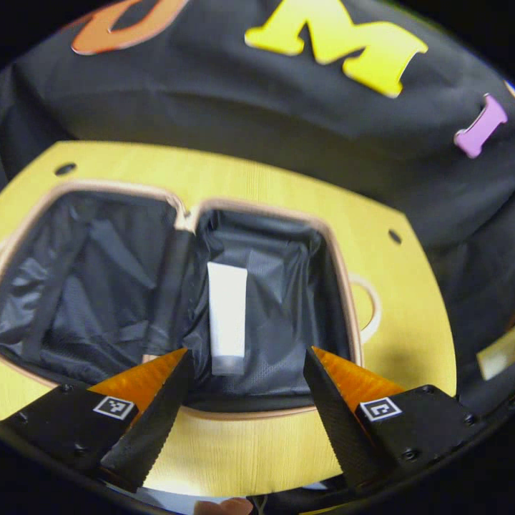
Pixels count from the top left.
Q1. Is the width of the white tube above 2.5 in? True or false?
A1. False.

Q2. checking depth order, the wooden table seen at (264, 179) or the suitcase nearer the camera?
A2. The suitcase.

